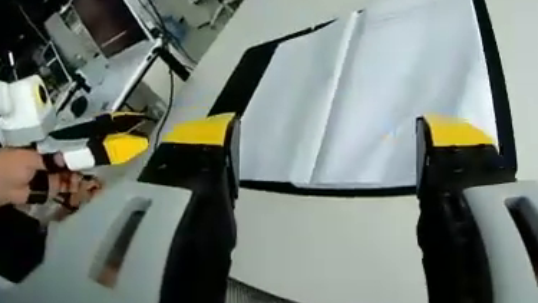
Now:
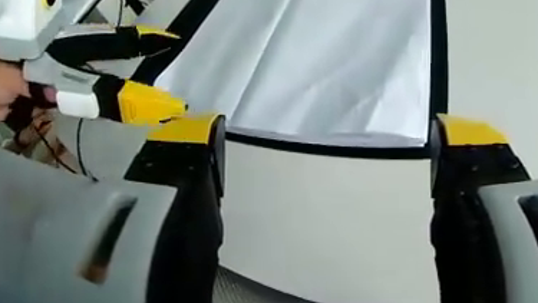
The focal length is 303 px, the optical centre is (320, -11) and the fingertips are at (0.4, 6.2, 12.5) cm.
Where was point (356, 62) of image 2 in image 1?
[424, 104]
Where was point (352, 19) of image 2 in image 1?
[411, 62]
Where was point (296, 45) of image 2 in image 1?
[362, 95]
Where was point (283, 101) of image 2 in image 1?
[361, 151]
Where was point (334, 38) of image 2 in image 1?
[399, 84]
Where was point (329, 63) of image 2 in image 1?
[399, 109]
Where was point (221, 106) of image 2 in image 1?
[300, 164]
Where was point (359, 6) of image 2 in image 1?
[415, 49]
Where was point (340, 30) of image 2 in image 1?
[403, 76]
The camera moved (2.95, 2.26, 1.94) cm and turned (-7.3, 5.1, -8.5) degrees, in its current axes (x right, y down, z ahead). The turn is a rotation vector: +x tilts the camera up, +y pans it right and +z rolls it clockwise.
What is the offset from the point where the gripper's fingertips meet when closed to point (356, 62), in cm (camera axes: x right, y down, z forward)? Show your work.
Match in image 1: (424, 104)
Lens distortion: too large to triangulate
Estimated depth ≈ 27.5 cm
Right of the camera ≈ 3.4 cm
Down from the camera ≈ 6.8 cm
Offset = (right, down, depth) - fingertips = (3.4, 6.8, 27.5) - (0.4, 6.2, 12.5) = (3.0, 0.6, 15.0) cm
Between the fingers? no
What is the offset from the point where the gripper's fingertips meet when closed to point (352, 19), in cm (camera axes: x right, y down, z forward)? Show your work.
Match in image 1: (411, 62)
Lens distortion: too large to triangulate
Estimated depth ≈ 33.2 cm
Right of the camera = (x - centre x) * depth / focal length = (352 - 320) * 33.2 / 303 = 3.5 cm
Down from the camera = (y - centre y) * depth / focal length = (19 - (-11)) * 33.2 / 303 = 3.3 cm
Offset = (right, down, depth) - fingertips = (3.5, 3.3, 33.2) - (0.4, 6.2, 12.5) = (3.1, -2.9, 20.7) cm
Between the fingers? no
